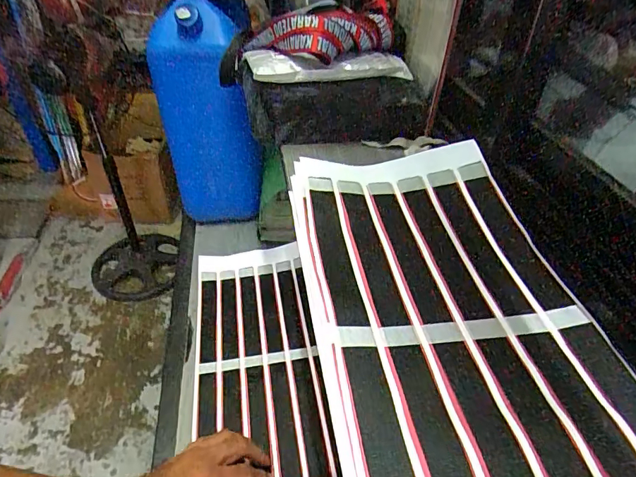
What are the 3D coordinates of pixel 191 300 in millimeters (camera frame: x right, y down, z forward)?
(-223, 110, 757)

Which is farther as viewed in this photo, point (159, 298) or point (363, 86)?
point (159, 298)

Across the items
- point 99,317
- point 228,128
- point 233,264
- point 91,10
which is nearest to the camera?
point 228,128

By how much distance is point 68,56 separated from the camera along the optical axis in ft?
7.600

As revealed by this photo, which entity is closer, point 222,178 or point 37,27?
point 222,178

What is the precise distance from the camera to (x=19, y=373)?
1524 millimetres

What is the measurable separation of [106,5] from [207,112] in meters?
1.996

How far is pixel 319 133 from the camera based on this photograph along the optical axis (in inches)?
24.31

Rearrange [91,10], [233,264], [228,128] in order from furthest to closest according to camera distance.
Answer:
[91,10] > [233,264] > [228,128]

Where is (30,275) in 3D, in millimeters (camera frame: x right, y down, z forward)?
(-1263, 163, 1889)

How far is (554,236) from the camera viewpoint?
0.430 m

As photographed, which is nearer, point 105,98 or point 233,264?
point 233,264

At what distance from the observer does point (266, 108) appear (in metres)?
0.609

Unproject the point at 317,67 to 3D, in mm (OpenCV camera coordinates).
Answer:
(-1, -217, 543)

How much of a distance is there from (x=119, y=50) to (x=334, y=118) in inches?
80.90

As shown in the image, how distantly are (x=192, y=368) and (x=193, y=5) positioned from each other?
1.883 feet

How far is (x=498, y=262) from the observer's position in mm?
478

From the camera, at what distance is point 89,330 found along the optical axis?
5.507ft

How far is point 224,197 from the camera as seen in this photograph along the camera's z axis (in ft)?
2.939

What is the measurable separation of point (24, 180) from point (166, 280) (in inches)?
48.01

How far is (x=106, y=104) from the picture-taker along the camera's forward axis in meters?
2.329

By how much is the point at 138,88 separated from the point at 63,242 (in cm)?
88.8

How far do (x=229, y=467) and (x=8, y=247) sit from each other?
1.959 meters
